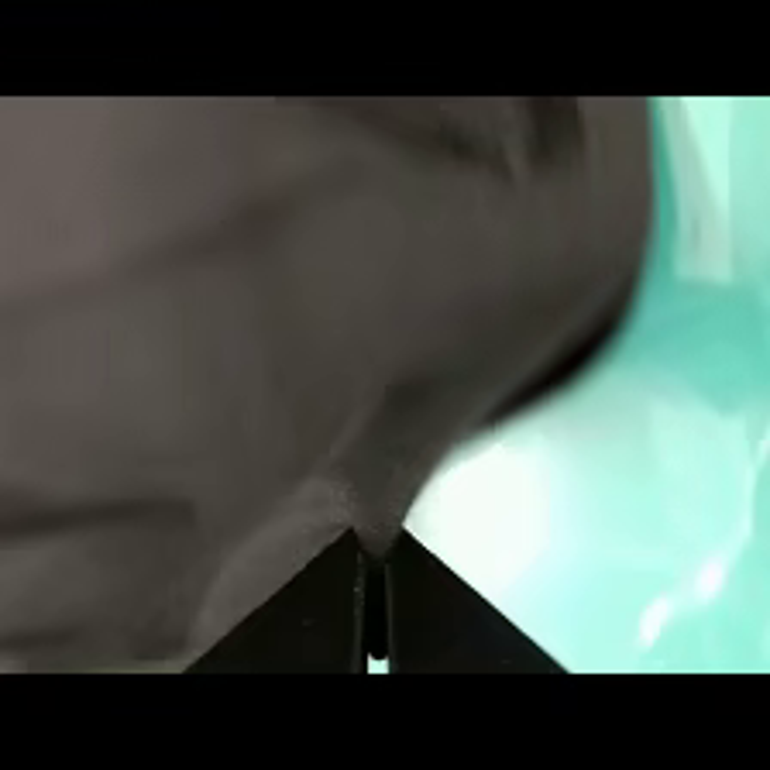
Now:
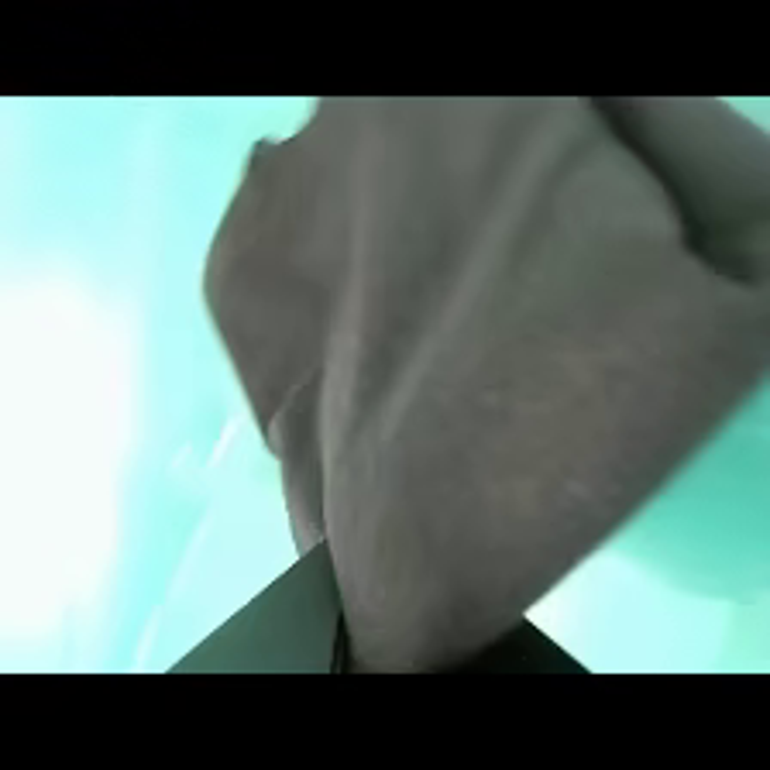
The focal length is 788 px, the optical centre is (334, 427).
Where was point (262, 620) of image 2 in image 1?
on the gripper
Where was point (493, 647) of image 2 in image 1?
on the gripper
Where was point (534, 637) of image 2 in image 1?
on the gripper
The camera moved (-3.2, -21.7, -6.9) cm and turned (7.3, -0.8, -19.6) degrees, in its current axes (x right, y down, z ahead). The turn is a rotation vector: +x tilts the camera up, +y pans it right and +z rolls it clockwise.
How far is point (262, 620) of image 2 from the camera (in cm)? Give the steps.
Match in image 1: it moves with the camera, so can't triangulate
Estimated depth ≈ 11.8 cm
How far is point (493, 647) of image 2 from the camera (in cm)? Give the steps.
Match in image 1: it moves with the camera, so can't triangulate
Estimated depth ≈ 11.1 cm
